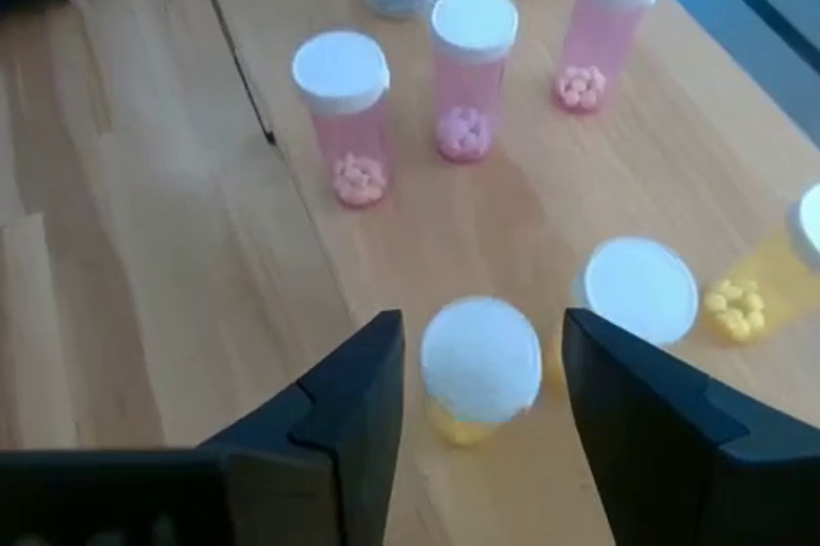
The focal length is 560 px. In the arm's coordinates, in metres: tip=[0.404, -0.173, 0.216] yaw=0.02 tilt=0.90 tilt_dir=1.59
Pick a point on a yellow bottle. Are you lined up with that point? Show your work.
Yellow bottle: at (480, 372)
Going straight down, the gripper lands at: (486, 357)
Error right in the picture ≈ -0.001 m
Error up in the picture ≈ -0.003 m
Picture right, in the arm's axes = (cos(yaw), sin(yaw)) = (cos(0.02), sin(0.02)) = (1.000, 0.020)
Picture up, in the arm's axes = (-sin(yaw), cos(yaw)) = (-0.020, 1.000)
Move = error right × picture right + error up × picture up = -0.001 × (1.000, 0.020) + (-0.003) × (-0.020, 1.000) = (-0.001, -0.003) m
Target = tip + move = (0.404, -0.173) + (-0.001, -0.003) = (0.403, -0.176) m
Distance to move = √((-0.001)² + (-0.003)²) = 0.003 m
Lined up (within 0.02 m)? 0.003 < 0.02, so yes
